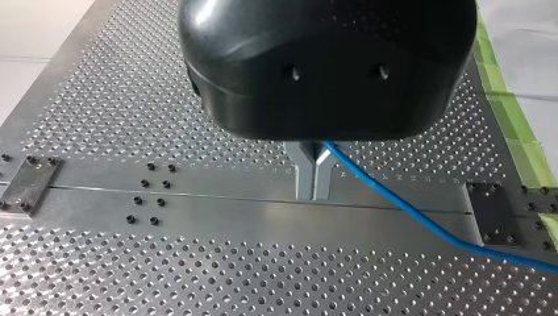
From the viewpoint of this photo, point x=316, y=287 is 18.4 inches away.
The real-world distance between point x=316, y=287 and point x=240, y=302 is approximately 3.5 inches.
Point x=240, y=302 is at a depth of 17.7 inches.
